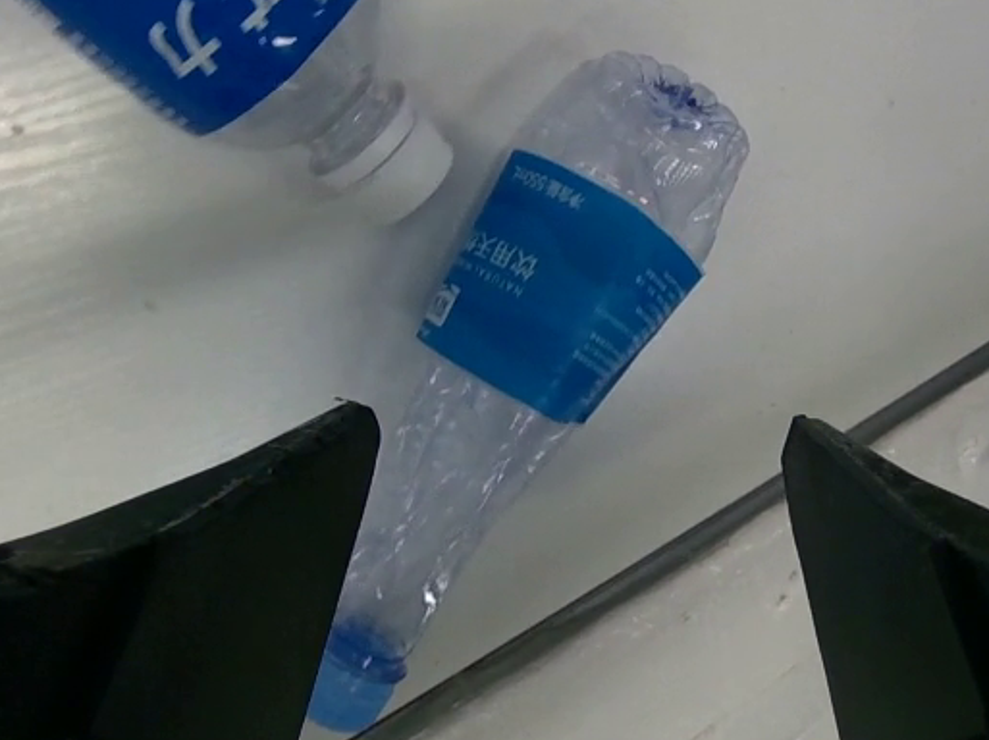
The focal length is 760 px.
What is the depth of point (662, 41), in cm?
25.9
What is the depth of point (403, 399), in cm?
24.4
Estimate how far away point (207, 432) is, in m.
0.22
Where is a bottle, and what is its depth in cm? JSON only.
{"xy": [592, 239], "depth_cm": 20.7}
